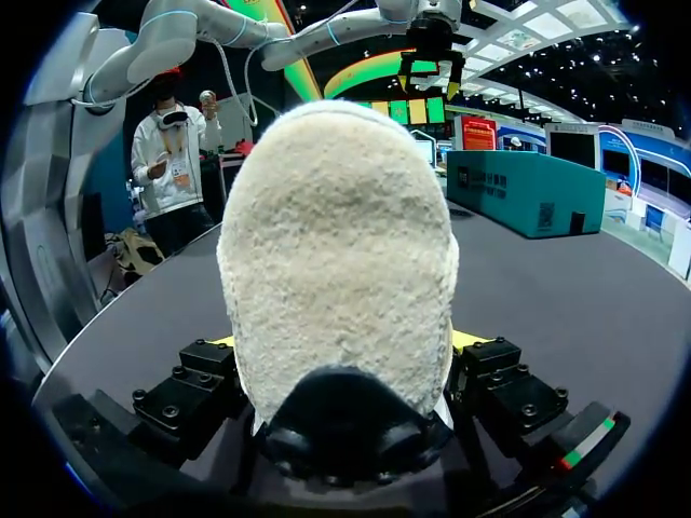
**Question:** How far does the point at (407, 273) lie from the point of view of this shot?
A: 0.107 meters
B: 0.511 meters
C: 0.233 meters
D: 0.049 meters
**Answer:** D: 0.049 meters

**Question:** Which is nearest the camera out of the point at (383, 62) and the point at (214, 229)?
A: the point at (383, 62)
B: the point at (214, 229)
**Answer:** B: the point at (214, 229)

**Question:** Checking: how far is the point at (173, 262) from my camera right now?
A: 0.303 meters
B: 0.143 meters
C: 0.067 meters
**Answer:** A: 0.303 meters

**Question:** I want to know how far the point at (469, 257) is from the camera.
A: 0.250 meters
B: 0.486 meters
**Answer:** A: 0.250 meters

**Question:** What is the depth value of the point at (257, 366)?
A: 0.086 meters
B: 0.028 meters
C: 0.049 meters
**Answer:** C: 0.049 meters

